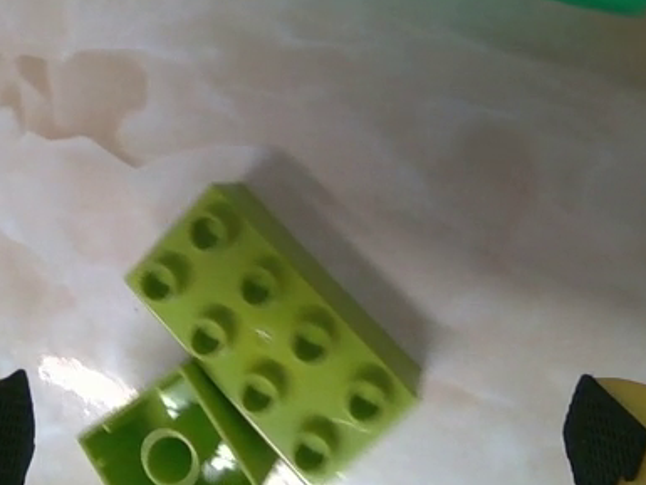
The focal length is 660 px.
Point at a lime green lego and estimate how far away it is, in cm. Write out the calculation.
Pixel: (297, 356)
Edge pixels: (173, 229), (376, 439)
Size in pixels = √((376 - 173)² + (439 - 229)²) = 292 px
Actual size ≈ 6.2 cm
Distance = focal length · actual size / size in pixels = 660 · 6.2 / 292 = 14.0 cm
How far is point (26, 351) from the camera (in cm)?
17.8
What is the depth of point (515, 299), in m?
0.148
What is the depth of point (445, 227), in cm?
15.2
